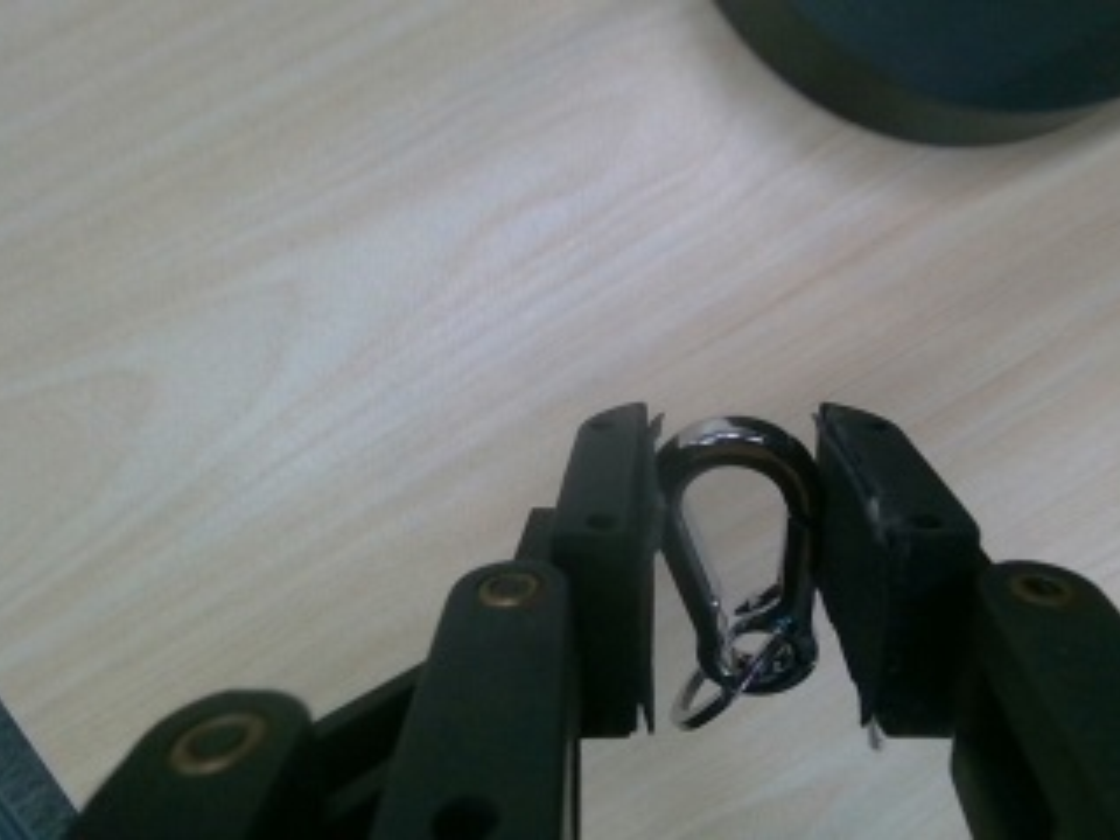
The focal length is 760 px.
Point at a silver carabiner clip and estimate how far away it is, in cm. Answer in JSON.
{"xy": [729, 442], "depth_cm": 10.3}
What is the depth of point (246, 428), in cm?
18.6
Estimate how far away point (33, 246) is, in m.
0.178
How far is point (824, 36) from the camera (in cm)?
16.4
